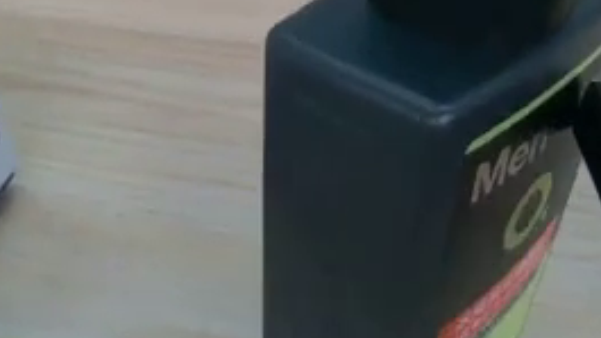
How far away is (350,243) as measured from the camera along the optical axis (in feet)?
0.41

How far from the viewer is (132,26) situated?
12.59 inches

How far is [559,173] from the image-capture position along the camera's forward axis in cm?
13.7

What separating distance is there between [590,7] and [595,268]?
4.92 inches

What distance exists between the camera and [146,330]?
0.669ft

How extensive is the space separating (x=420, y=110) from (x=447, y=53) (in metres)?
0.01

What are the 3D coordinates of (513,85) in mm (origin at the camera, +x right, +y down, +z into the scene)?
(30, -12, 107)

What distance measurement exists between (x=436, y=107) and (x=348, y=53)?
0.053 feet

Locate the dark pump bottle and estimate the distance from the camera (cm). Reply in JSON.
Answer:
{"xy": [422, 191], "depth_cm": 10.9}

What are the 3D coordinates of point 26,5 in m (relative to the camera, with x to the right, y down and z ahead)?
(-0.128, -0.076, 0.330)

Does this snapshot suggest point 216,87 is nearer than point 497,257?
No

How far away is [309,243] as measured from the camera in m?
0.13

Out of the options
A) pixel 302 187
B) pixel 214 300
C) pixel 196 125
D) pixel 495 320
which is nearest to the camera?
pixel 302 187

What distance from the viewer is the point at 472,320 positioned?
0.488ft

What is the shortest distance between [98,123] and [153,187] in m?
0.04

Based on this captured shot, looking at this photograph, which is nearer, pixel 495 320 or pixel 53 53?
pixel 495 320

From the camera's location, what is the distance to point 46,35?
1.021 feet

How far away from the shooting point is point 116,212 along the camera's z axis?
0.24m
